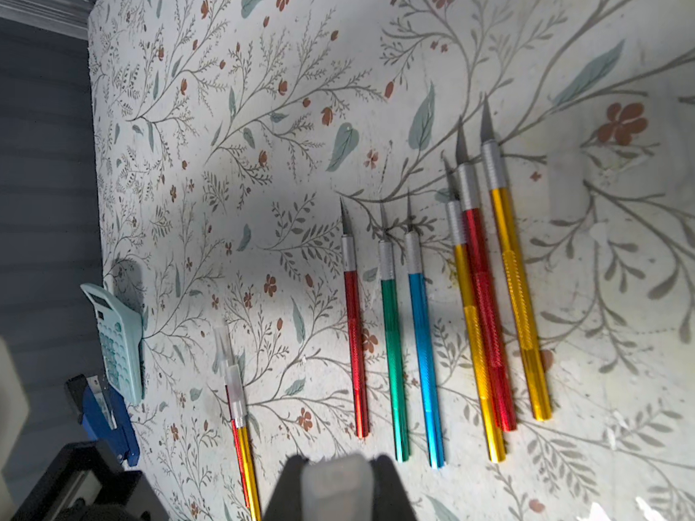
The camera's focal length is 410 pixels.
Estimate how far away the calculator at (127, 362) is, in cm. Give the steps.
True span ≈ 14.1 cm
Opposite edges: (107, 290), (139, 403)
Span in the image = √((139 − 107)² + (403 − 290)²) = 117 px
Distance from the camera = focal length × true span ÷ span in the image = 410 × 14.1 ÷ 117 = 49.4 cm
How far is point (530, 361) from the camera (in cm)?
17.6
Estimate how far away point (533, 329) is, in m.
0.177
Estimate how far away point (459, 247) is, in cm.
19.7
